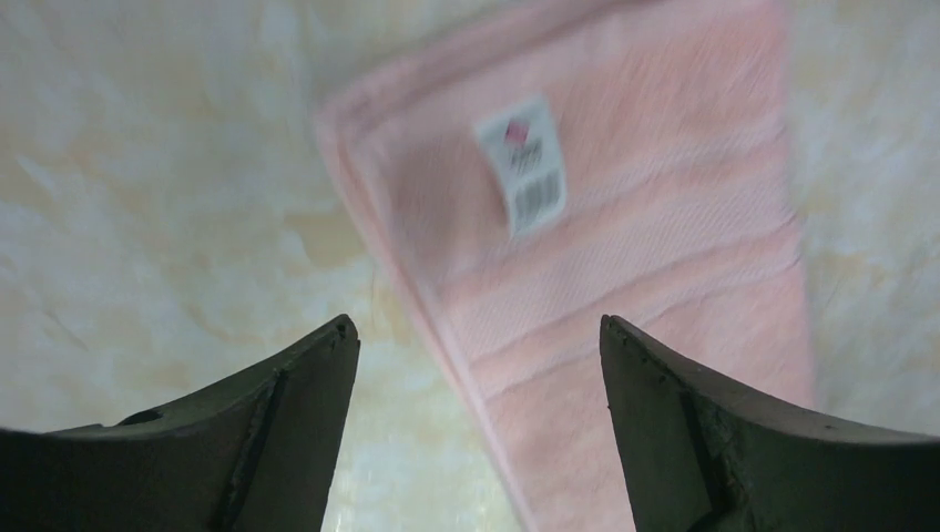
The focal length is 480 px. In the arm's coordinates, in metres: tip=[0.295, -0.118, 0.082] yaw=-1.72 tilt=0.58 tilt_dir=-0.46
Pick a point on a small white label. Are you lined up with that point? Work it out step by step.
Small white label: pixel (517, 137)
Where the gripper would land: (446, 259)
Error right in the image ≈ 0.031 m
Error up in the image ≈ 0.053 m
Image right, in the arm's axes = (cos(yaw), sin(yaw)) = (cos(-1.72), sin(-1.72)) = (-0.149, -0.989)
Image up, in the arm's axes = (-sin(yaw), cos(yaw)) = (0.989, -0.149)
Move = error right × image right + error up × image up = 0.031 × (-0.149, -0.989) + 0.053 × (0.989, -0.149) = (0.048, -0.039) m
New position = tip + move = (0.295, -0.118) + (0.048, -0.039) = (0.343, -0.157) m
Length of the move = √(0.048² + (-0.039)²) = 0.062 m
Lined up (within 0.02 m)? 0.062 ≥ 0.02, so no
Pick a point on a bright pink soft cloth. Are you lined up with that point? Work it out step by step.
Bright pink soft cloth: pixel (667, 252)
Where the gripper would land: (446, 259)
Error right in the image ≈ 0.110 m
Error up in the image ≈ -0.003 m
Image right, in the arm's axes = (cos(yaw), sin(yaw)) = (cos(-1.72), sin(-1.72)) = (-0.149, -0.989)
Image up, in the arm's axes = (-sin(yaw), cos(yaw)) = (0.989, -0.149)
Move = error right × image right + error up × image up = 0.110 × (-0.149, -0.989) + (-0.003) × (0.989, -0.149) = (-0.019, -0.108) m
New position = tip + move = (0.295, -0.118) + (-0.019, -0.108) = (0.276, -0.226) m
Length of the move = √((-0.019)² + (-0.108)²) = 0.110 m
Lined up (within 0.02 m)? 0.110 ≥ 0.02, so no
